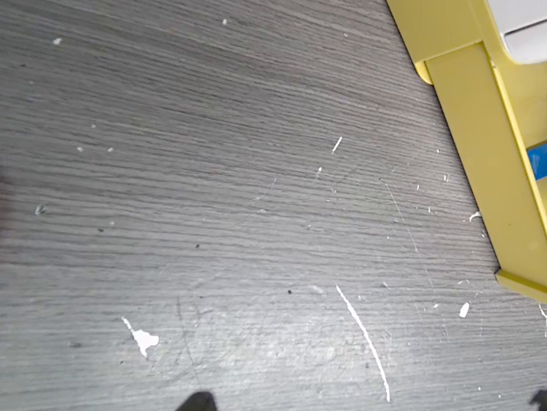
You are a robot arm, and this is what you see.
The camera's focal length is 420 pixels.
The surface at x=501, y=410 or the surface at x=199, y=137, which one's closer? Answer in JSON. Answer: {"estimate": "surface at x=199, y=137"}
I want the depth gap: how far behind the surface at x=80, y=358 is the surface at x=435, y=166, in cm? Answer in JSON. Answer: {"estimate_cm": 3.9}
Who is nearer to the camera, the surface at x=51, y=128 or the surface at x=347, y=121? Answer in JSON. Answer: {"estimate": "surface at x=51, y=128"}
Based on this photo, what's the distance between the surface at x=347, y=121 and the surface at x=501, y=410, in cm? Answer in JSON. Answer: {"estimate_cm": 22.6}
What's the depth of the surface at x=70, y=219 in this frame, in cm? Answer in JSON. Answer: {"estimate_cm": 20.5}
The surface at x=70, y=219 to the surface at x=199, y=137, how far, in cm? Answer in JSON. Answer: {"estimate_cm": 6.2}
